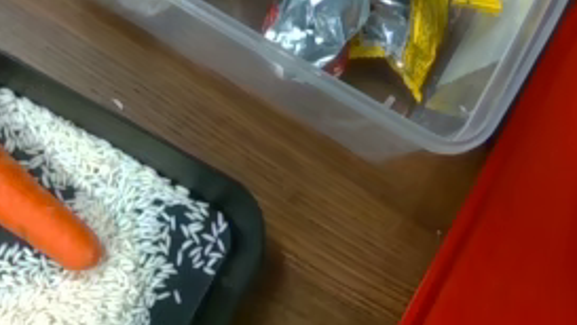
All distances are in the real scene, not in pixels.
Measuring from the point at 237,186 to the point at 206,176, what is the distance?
0.020 meters

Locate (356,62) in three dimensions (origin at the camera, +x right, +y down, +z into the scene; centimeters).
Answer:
(3.4, -5.0, 34.1)

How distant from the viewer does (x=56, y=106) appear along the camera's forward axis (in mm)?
305

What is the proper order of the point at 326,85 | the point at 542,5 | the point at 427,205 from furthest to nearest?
the point at 427,205 > the point at 542,5 > the point at 326,85

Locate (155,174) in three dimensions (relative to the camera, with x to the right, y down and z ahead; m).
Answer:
(-0.060, 0.005, 0.314)

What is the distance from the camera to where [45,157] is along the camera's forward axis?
0.308 m

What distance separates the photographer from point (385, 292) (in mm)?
328

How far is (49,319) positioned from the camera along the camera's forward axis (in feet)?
0.973

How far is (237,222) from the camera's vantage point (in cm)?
30.8

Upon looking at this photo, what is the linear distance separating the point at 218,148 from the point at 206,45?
0.186 ft

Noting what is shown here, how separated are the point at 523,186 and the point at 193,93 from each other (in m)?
0.171

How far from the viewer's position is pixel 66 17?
0.323 meters

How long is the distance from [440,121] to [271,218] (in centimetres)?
9.2

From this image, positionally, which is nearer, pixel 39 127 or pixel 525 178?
pixel 39 127

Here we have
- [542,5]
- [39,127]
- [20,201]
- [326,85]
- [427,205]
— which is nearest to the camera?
[326,85]

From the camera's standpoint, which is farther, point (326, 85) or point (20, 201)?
point (20, 201)

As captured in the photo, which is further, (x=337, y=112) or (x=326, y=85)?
(x=337, y=112)

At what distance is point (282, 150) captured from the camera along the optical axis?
330mm

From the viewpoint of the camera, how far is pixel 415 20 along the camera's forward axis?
12.88 inches

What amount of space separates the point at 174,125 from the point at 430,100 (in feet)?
0.401

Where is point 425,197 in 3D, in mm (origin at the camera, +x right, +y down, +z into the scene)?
(68, 17, 337)

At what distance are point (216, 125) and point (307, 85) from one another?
3.59 inches

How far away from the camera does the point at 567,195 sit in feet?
1.142
